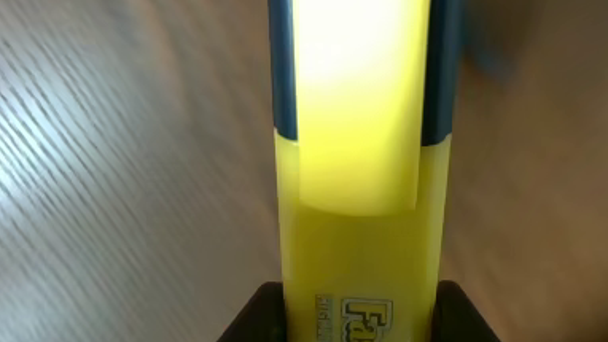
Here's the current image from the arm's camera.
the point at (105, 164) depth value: 22 cm
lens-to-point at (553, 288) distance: 26 cm
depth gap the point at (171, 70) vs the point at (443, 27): 15 cm
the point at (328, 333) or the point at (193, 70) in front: The point at (328, 333)
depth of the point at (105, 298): 24 cm
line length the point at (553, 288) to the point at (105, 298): 21 cm
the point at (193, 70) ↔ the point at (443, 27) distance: 16 cm
